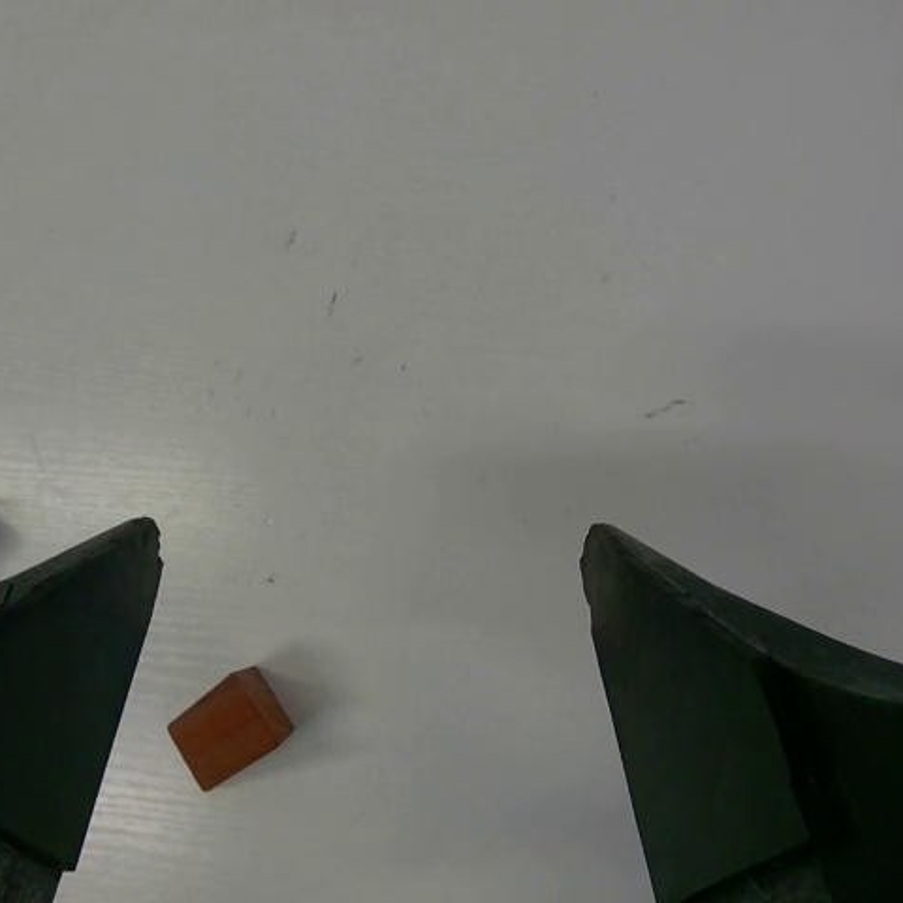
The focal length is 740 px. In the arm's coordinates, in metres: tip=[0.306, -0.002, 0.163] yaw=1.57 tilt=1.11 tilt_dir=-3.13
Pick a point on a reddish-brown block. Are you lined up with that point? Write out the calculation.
Reddish-brown block: at (236, 725)
Spot straight below the gripper: (394, 584)
Gap right in the picture: about -0.054 m
Gap up in the picture: about -0.051 m
Picture right, in the arm's axes = (cos(yaw), sin(yaw)) = (cos(1.57), sin(1.57)) = (0.001, 1.000)
Picture up, in the arm's axes = (-sin(yaw), cos(yaw)) = (-1.000, 0.001)
Move = gap right * picture right + gap up * picture up = -0.054 * (0.001, 1.000) + (-0.051) * (-1.000, 0.001) = (0.051, -0.054) m
Goal = tip + move = (0.306, -0.002) + (0.051, -0.054) = (0.357, -0.056) m
Length of the move = sqrt(0.051^2 + (-0.054)^2) = 0.074 m
Lined up (within 0.02 m)? 0.074 >= 0.02, so no
